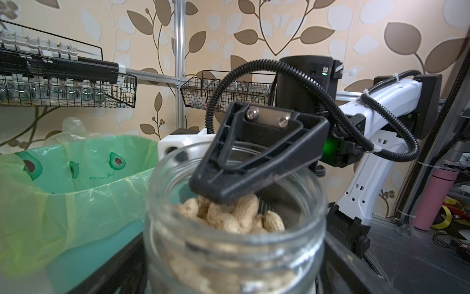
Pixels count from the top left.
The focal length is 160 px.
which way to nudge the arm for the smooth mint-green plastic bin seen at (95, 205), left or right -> left
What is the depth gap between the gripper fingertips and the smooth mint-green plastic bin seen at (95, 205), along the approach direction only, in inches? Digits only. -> 3.3
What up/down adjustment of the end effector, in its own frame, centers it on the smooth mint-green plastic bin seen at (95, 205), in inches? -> 2.4 down
